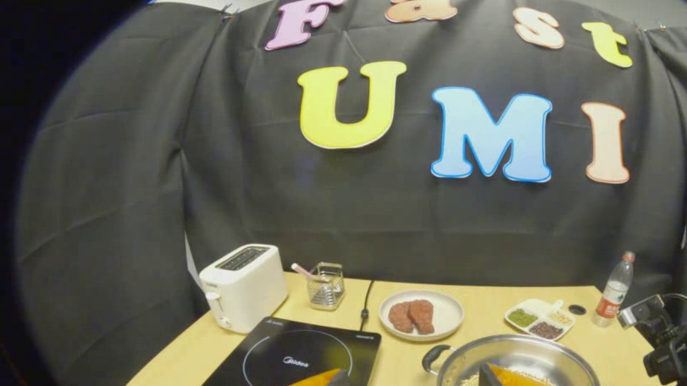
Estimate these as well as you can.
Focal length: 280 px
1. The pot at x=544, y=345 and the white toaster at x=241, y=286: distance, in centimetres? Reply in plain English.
distance from the pot at x=544, y=345 to the white toaster at x=241, y=286 is roughly 68.5 centimetres
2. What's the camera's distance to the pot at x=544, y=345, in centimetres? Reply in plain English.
The range from the camera to the pot at x=544, y=345 is 34.3 centimetres.
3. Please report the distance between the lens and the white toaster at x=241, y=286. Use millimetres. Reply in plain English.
Along the camera's viewing axis, the white toaster at x=241, y=286 is 571 millimetres out.
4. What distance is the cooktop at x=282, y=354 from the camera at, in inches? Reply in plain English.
The estimated depth of the cooktop at x=282, y=354 from the camera is 17.3 inches.
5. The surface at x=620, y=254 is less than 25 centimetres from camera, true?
No
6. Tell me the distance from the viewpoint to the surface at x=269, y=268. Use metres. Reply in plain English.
Measured from the camera, the surface at x=269, y=268 is 0.692 metres away.
